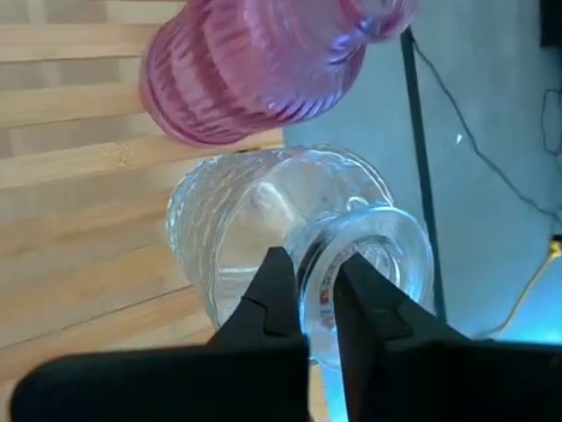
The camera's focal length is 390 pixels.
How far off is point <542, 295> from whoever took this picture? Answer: Around 235.3 centimetres.
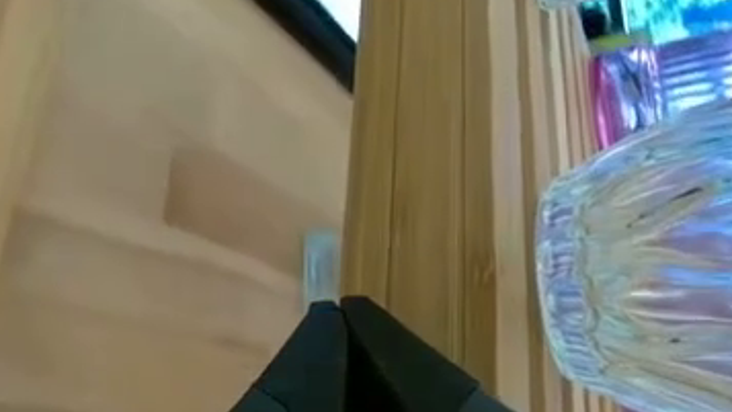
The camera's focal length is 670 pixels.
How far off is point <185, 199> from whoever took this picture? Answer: Around 30.1 centimetres.
